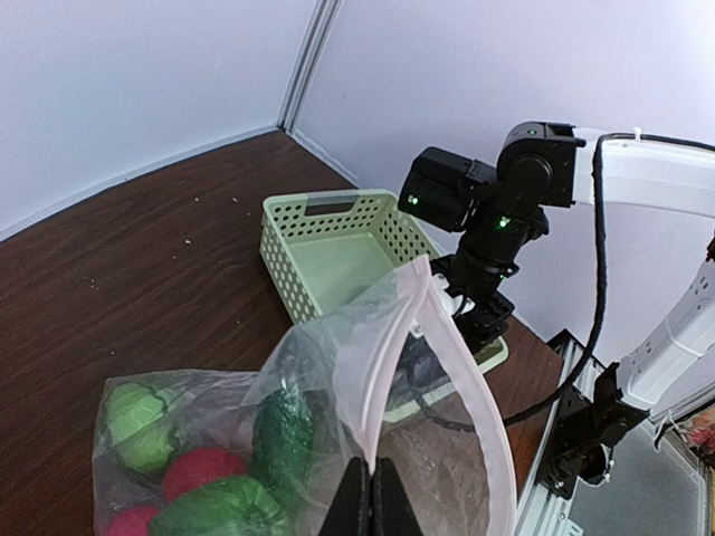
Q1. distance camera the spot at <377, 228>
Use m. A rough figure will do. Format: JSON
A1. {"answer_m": 0.58}

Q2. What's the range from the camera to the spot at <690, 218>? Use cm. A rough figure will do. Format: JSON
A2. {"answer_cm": 42}

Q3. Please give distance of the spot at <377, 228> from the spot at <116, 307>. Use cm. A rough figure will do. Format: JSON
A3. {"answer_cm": 38}

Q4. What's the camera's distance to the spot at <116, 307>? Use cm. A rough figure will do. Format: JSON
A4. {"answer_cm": 36}

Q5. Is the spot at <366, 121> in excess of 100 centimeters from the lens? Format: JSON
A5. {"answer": false}

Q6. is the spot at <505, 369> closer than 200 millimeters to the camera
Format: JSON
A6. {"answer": false}

